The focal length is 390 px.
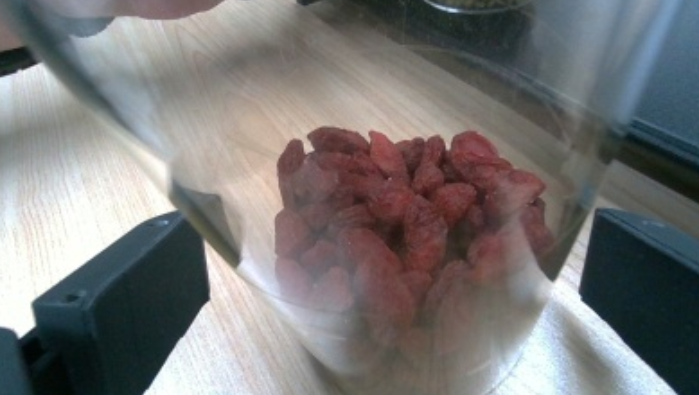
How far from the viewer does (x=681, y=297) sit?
0.200 ft

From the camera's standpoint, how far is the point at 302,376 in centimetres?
10.9

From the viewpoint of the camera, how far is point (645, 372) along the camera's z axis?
0.093 metres

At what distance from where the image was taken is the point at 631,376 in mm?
93

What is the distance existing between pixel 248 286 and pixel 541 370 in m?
0.085

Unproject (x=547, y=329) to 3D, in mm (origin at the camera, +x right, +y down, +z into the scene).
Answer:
(53, 35, 102)

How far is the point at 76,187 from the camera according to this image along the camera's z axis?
183mm

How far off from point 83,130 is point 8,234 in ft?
0.219

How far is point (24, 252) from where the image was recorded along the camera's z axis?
0.534 ft

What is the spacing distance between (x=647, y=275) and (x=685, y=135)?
0.259 feet

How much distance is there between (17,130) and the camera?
0.744ft

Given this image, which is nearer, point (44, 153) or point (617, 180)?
point (617, 180)

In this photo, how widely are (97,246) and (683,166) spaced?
0.202 meters

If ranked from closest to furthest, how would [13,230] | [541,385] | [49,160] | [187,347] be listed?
[541,385] → [187,347] → [13,230] → [49,160]

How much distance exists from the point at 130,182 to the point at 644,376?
197 mm

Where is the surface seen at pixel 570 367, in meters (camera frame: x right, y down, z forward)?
(0.056, 0.043, 0.097)

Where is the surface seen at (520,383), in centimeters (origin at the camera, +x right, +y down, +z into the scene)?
(4.3, 4.6, 9.6)

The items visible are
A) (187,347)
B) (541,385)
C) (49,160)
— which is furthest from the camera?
(49,160)

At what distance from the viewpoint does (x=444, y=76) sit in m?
0.175

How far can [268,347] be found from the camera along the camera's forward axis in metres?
0.116

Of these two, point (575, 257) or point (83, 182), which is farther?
point (83, 182)

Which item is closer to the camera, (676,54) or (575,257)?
(575,257)

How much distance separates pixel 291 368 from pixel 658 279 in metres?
0.090
